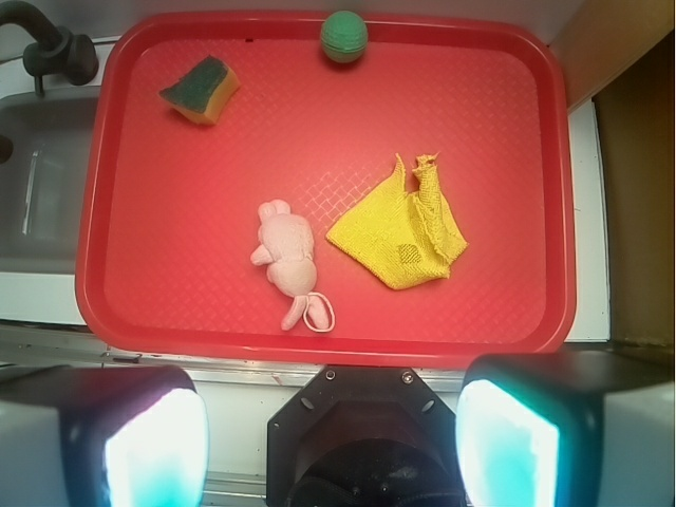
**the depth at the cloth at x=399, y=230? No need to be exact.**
about 0.30 metres

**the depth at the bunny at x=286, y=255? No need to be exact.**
about 0.28 metres

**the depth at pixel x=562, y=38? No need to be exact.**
about 0.30 metres

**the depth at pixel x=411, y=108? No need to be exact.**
about 0.32 metres

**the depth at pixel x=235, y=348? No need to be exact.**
about 0.28 metres

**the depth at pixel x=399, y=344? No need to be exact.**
about 0.29 metres

